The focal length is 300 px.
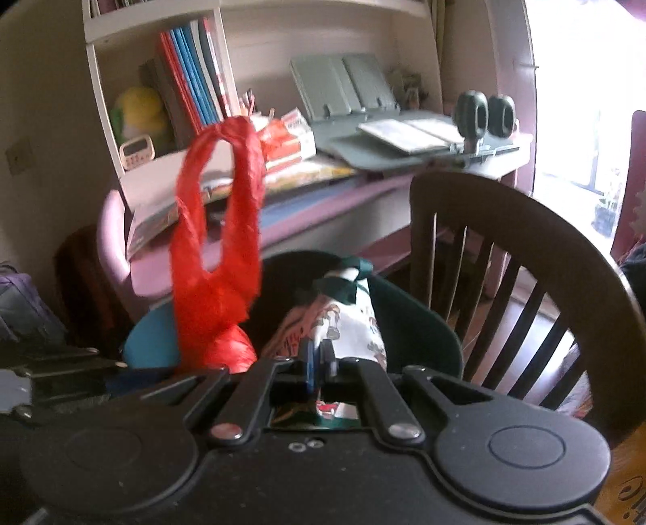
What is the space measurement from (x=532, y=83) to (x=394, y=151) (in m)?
0.82

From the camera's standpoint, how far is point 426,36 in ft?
2.65

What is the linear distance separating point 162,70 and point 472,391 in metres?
0.70

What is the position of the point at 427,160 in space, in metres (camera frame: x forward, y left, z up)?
(0.468, -0.187, 0.194)

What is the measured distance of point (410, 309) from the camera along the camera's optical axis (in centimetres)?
23.0

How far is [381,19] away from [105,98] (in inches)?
39.23

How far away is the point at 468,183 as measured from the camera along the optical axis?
34.8 centimetres

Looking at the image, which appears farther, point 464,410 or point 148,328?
point 148,328

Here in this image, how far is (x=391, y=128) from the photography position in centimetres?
56.6

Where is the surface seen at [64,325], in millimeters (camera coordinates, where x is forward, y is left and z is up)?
(614, 718, -146)

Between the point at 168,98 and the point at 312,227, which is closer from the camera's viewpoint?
the point at 312,227

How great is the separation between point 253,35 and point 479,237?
813 millimetres

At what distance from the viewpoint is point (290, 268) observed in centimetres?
30.9

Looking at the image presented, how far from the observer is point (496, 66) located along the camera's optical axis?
742 mm

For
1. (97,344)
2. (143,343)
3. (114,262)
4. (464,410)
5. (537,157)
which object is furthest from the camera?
(537,157)

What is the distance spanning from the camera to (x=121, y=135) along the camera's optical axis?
0.50m

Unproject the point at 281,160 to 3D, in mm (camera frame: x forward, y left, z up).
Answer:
(498, 65, 197)

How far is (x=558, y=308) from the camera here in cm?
22.1

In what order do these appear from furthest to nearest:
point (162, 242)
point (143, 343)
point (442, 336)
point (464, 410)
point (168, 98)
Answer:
point (168, 98)
point (162, 242)
point (143, 343)
point (442, 336)
point (464, 410)

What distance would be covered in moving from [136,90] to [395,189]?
0.60 m

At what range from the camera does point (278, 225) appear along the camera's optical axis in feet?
1.20

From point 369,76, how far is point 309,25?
27.1cm

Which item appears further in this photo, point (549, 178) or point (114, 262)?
point (549, 178)
